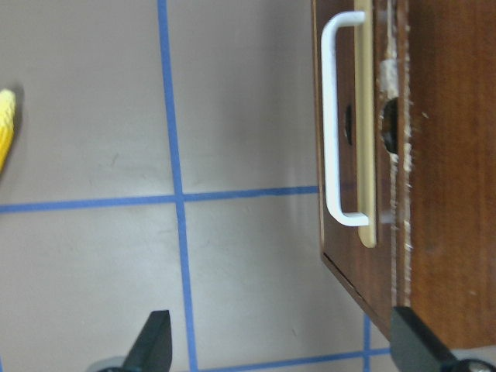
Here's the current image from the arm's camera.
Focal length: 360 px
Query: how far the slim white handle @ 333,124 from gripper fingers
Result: 181 millimetres.
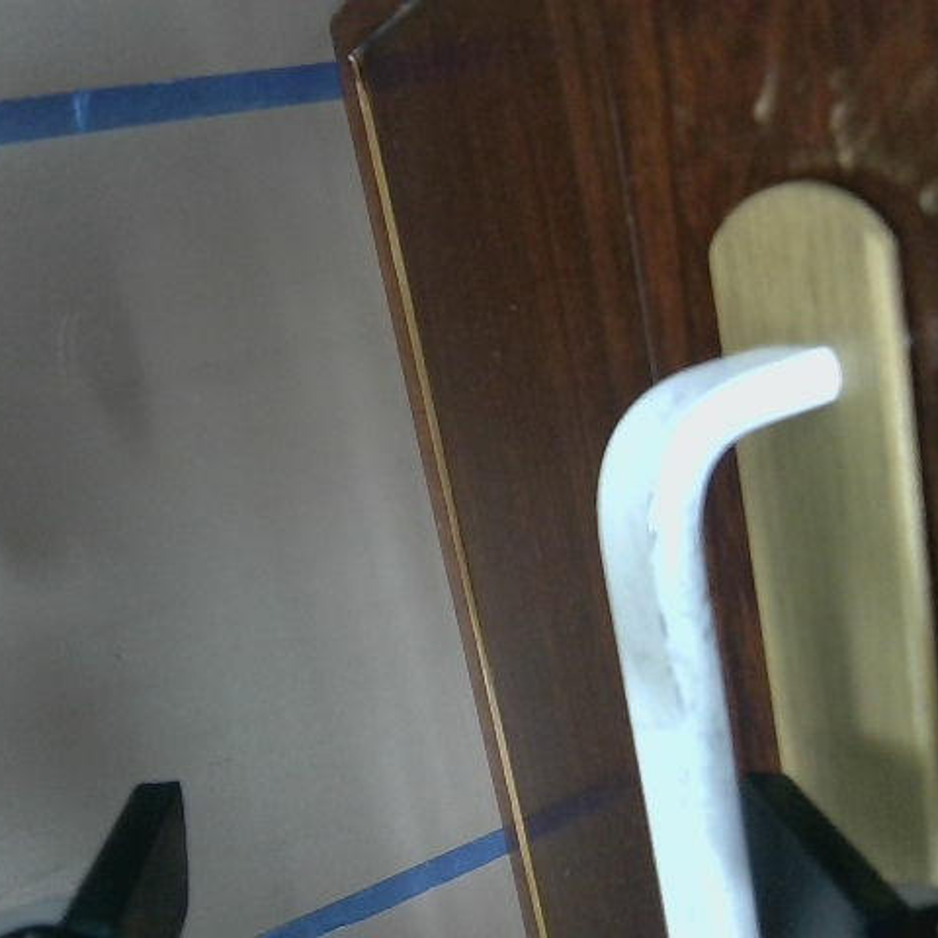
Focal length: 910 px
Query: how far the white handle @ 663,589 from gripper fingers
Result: 67 millimetres.
